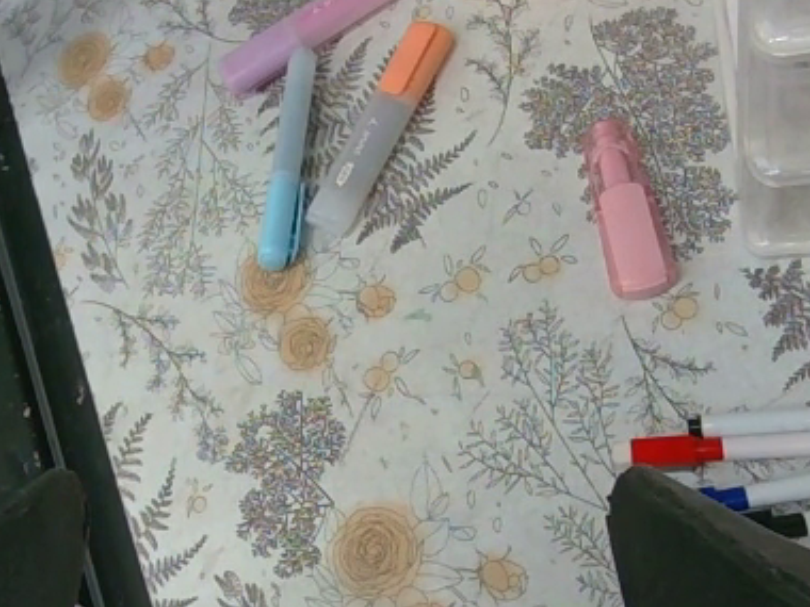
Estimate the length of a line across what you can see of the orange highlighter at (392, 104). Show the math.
Real size ≈ 12.4 cm
Edge pixels: (313, 247), (436, 26)
Size in the image = sqrt((436 - 313)^2 + (247 - 26)^2) = 253 px
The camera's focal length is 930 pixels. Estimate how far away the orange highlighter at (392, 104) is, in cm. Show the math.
Depth = focal length * real size / size in the image = 930 * 12.4 / 253 = 45.6 cm
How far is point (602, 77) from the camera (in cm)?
42.7
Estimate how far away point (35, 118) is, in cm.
55.9
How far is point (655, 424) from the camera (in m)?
0.369
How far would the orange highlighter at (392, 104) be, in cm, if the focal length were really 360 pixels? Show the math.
Depth = focal length * real size / size in the image = 360 * 12.4 / 253 = 17.6 cm
